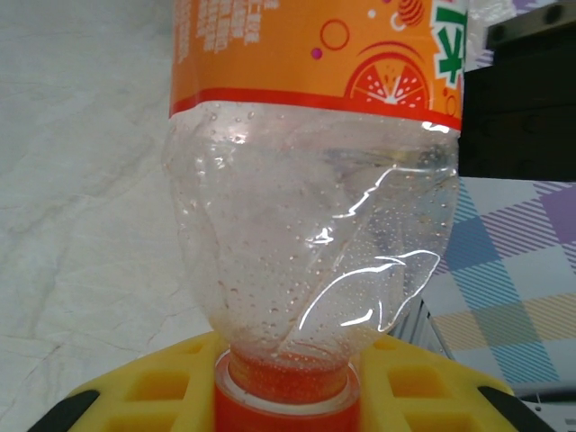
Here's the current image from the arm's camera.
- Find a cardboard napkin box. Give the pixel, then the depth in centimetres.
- I don't see the cardboard napkin box anywhere in the frame.
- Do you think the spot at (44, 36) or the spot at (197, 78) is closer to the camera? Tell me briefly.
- The spot at (197, 78), it seems.
